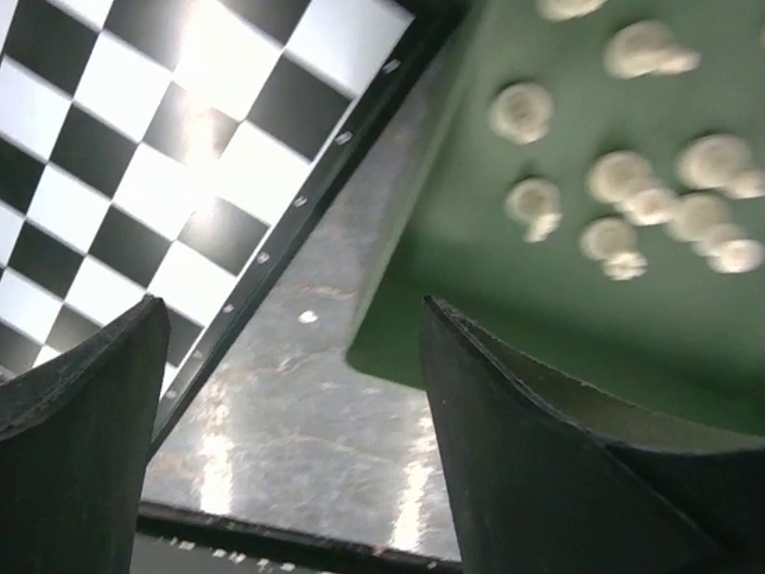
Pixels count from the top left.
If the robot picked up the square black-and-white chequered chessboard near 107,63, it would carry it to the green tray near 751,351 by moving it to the right in the frame.
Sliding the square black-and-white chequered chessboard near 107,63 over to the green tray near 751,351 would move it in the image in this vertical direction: down.
